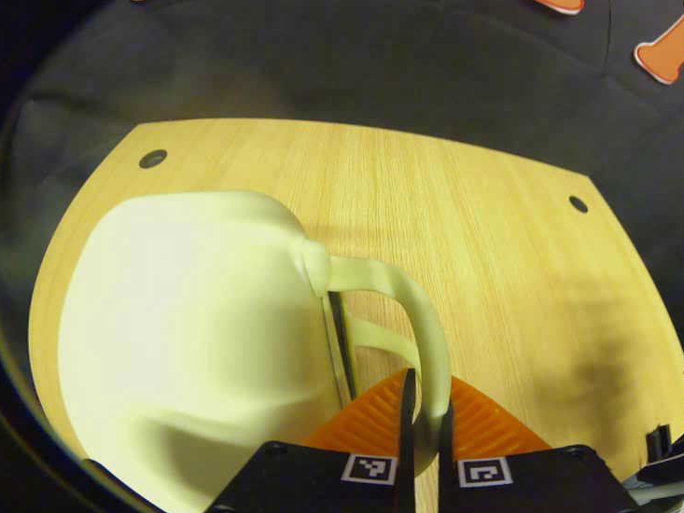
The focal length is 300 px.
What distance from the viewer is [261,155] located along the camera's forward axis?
0.495 meters

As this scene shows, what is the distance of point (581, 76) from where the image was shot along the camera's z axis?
30.4cm

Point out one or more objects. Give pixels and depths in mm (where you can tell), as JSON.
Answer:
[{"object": "pale yellow-green suitcase", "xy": [187, 319]}, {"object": "wooden table", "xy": [484, 217], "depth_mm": 382}]

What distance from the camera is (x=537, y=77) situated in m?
0.342

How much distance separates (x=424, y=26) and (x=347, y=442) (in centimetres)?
51.8

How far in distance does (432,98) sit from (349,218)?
28.9 cm

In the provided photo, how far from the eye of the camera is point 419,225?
1.235 ft

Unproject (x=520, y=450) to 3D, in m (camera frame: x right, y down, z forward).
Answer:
(0.052, 0.075, 0.066)

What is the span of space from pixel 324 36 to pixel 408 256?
0.406 meters

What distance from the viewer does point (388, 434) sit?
0.091 m

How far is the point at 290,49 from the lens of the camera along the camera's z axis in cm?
37.5

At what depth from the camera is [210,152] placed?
0.510 meters

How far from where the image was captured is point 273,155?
49.5cm

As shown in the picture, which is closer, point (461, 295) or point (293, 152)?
point (461, 295)

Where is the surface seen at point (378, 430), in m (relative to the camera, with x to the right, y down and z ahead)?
(0.008, 0.074, 0.095)

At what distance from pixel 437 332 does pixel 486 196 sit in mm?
375

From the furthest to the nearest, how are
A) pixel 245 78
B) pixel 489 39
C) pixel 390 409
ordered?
pixel 245 78
pixel 489 39
pixel 390 409

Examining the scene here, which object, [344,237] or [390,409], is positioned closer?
[390,409]
